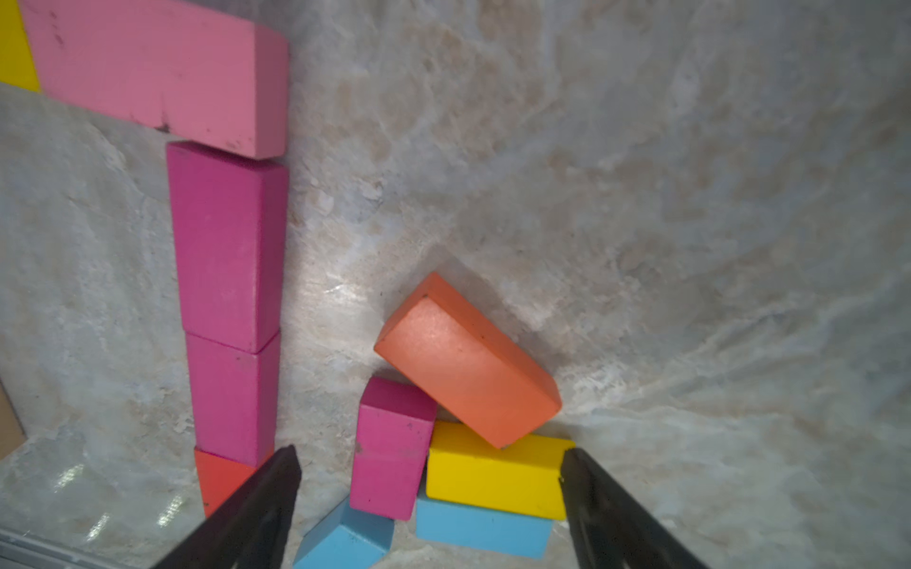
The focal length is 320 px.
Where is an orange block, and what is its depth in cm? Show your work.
Position in the image: (468, 363)
Edges: (439, 403), (502, 333)
Size in pixels = √((502 - 439)² + (403 - 333)²) = 94 px
Physical size ≈ 3.2 cm
Distance from the camera = focal length × physical size / size in pixels = 320 × 3.2 / 94 = 10.9 cm
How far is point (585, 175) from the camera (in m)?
0.092
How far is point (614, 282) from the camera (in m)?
0.104
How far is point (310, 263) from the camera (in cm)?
11.4
